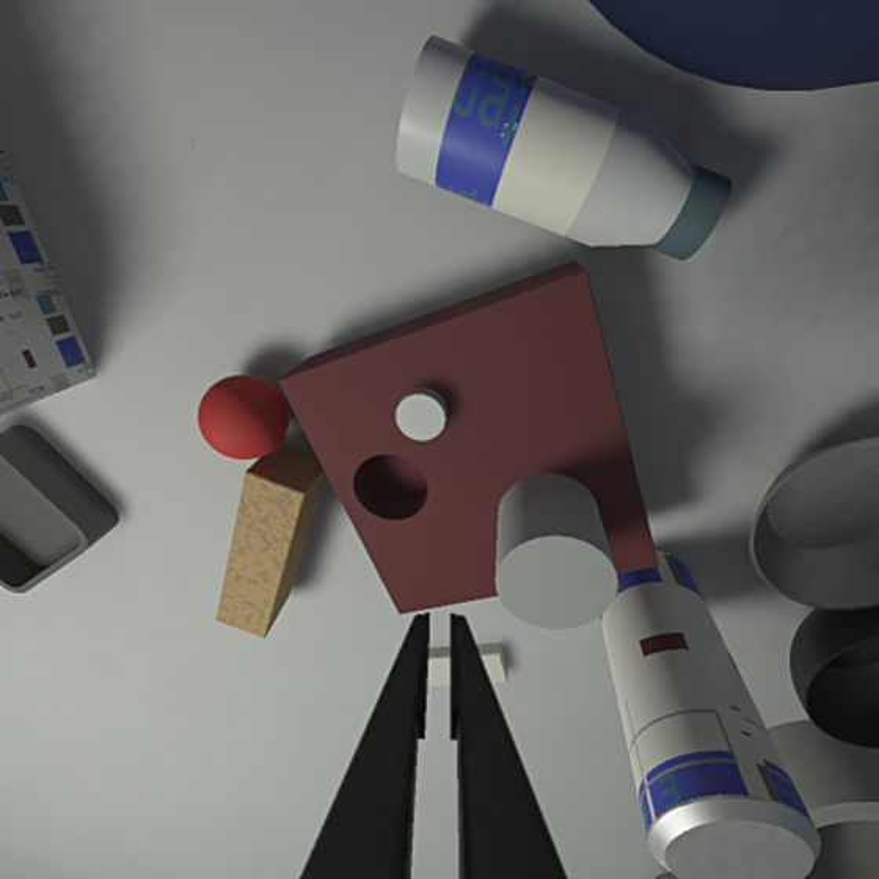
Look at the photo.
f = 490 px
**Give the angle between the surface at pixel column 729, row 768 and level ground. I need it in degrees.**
90

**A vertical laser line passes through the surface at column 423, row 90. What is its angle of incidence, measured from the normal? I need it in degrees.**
9

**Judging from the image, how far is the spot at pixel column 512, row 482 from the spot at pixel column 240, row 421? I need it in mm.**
128

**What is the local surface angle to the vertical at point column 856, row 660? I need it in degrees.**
89

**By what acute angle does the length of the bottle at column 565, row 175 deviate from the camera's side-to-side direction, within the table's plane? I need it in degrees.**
19

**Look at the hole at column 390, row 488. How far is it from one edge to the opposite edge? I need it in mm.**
36

